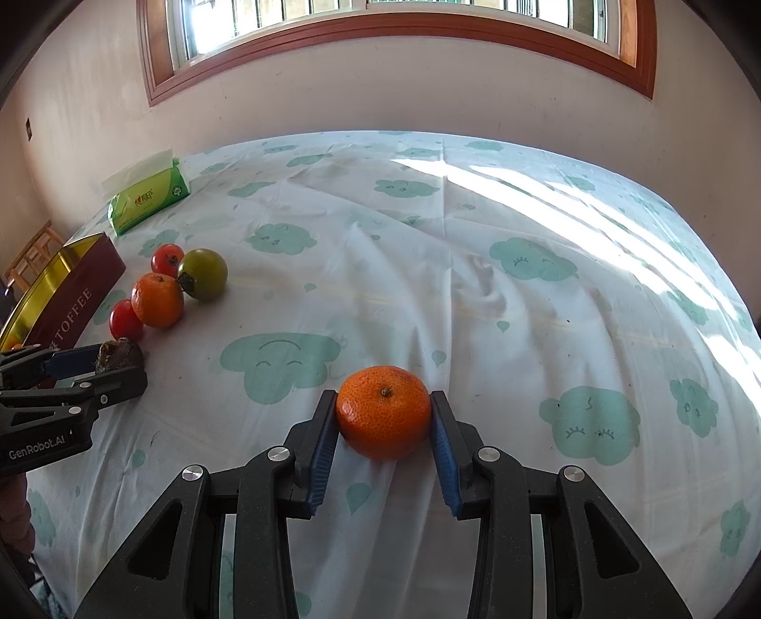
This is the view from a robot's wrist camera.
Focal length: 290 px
required jaw opening for the mandarin at (381, 403) - 3 centimeters
